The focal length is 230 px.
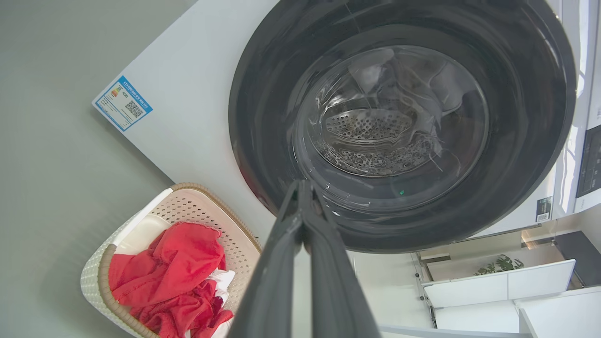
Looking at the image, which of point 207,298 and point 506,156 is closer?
point 506,156

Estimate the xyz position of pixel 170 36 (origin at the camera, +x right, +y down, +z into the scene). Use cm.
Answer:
(-19.2, -20.8, 32.6)

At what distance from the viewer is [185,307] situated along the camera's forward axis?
39.9 centimetres

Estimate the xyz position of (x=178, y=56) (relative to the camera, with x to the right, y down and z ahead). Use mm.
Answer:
(-186, -185, 339)

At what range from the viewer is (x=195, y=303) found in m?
0.42

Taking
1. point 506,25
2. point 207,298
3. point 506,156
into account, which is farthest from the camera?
point 207,298

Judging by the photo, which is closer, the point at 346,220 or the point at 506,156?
the point at 506,156

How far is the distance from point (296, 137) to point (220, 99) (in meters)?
0.14

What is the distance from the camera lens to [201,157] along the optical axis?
44.0 cm

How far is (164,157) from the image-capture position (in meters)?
0.46

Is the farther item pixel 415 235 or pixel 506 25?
pixel 415 235

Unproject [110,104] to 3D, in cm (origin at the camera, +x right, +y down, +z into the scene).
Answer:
(-35.7, -13.9, 41.4)

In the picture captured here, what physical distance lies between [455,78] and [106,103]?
0.58m

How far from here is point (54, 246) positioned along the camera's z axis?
0.34 meters

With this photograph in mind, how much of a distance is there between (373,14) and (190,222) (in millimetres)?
468

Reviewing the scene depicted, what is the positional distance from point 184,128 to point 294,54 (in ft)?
0.80

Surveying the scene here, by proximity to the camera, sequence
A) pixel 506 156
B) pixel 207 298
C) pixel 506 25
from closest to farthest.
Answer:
pixel 506 25
pixel 506 156
pixel 207 298

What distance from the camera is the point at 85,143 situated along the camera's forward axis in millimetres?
414

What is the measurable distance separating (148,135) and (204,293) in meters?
0.33

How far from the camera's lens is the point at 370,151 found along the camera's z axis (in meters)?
0.43

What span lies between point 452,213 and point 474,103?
19.7cm

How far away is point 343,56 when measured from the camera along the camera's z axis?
299mm

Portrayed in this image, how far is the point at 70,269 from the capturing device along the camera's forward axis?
0.34 meters
